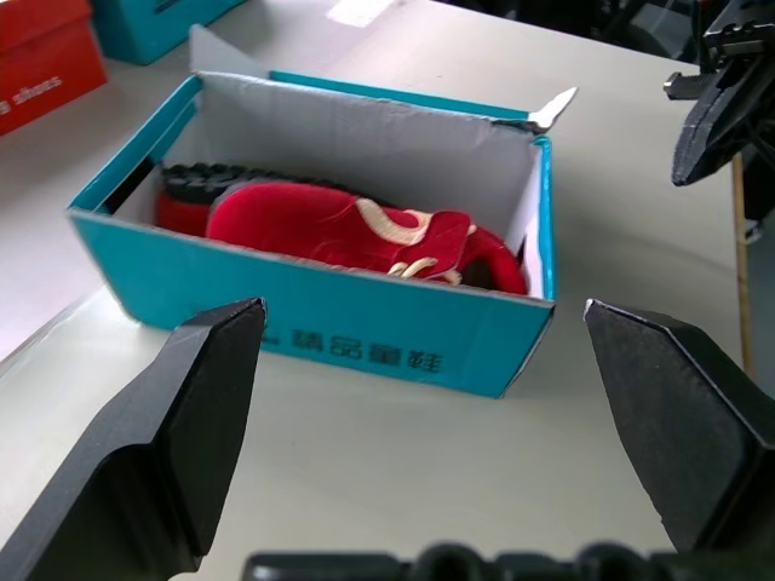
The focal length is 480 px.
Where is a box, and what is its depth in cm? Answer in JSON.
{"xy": [407, 148], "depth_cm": 29.4}
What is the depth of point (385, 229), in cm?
23.8
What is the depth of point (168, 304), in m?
0.249
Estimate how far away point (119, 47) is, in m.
0.442
